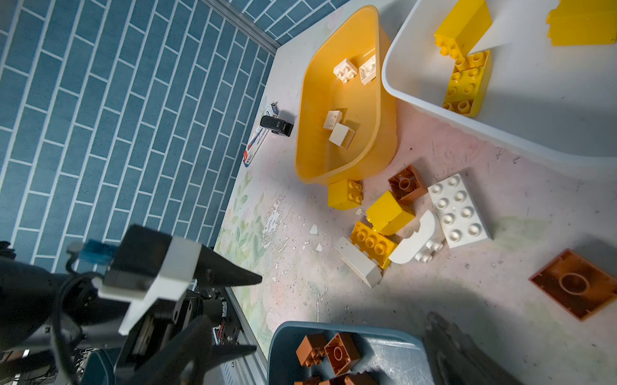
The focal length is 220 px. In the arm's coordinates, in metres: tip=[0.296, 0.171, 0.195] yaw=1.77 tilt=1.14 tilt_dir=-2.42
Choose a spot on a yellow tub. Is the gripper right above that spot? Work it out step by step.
Yellow tub: at (326, 163)
Spot straight below the gripper: (454, 315)
Gap right in the image: about -0.144 m
Gap up in the image: about 0.230 m
Image right, in the arm's axes = (cos(yaw), sin(yaw)) = (cos(1.77), sin(1.77)) = (-0.198, 0.980)
Image up, in the arm's axes = (-sin(yaw), cos(yaw)) = (-0.980, -0.198)
Move = gap right * image right + gap up * image up = -0.144 * (-0.198, 0.980) + 0.230 * (-0.980, -0.198) = (-0.197, -0.187) m
Goal = tip + move = (0.296, 0.171) + (-0.197, -0.187) = (0.099, -0.016) m
Length of the move = sqrt((-0.197)^2 + (-0.187)^2) = 0.272 m
Lined up (within 0.02 m)? 0.272 >= 0.02, so no
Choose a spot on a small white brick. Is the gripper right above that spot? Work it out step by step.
Small white brick: at (345, 70)
Spot straight below the gripper: (454, 315)
Gap right in the image: about -0.070 m
Gap up in the image: about 0.375 m
Image right, in the arm's axes = (cos(yaw), sin(yaw)) = (cos(1.77), sin(1.77)) = (-0.198, 0.980)
Image up, in the arm's axes = (-sin(yaw), cos(yaw)) = (-0.980, -0.198)
Move = gap right * image right + gap up * image up = -0.070 * (-0.198, 0.980) + 0.375 * (-0.980, -0.198) = (-0.354, -0.143) m
Goal = tip + move = (0.296, 0.171) + (-0.354, -0.143) = (-0.058, 0.028) m
Length of the move = sqrt((-0.354)^2 + (-0.143)^2) = 0.382 m
Lined up (within 0.02 m)? 0.382 >= 0.02, so no
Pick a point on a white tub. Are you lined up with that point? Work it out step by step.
White tub: at (547, 115)
Spot straight below the gripper: (454, 315)
Gap right in the image: about 0.115 m
Gap up in the image: about 0.148 m
Image right, in the arm's axes = (cos(yaw), sin(yaw)) = (cos(1.77), sin(1.77)) = (-0.198, 0.980)
Image up, in the arm's axes = (-sin(yaw), cos(yaw)) = (-0.980, -0.198)
Move = gap right * image right + gap up * image up = 0.115 * (-0.198, 0.980) + 0.148 * (-0.980, -0.198) = (-0.168, 0.083) m
Goal = tip + move = (0.296, 0.171) + (-0.168, 0.083) = (0.128, 0.254) m
Length of the move = sqrt((-0.168)^2 + 0.083^2) = 0.187 m
Lined up (within 0.02 m)? 0.187 >= 0.02, so no
